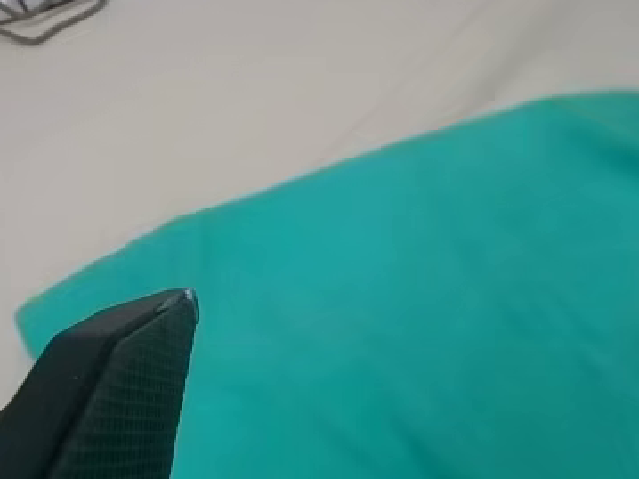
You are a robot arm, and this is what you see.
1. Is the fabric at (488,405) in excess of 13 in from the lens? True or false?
false
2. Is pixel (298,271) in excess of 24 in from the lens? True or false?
false
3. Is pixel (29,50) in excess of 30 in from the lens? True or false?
false
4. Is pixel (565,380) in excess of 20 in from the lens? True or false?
false
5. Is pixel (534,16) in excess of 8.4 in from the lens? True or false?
true
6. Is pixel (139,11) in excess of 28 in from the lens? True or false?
false
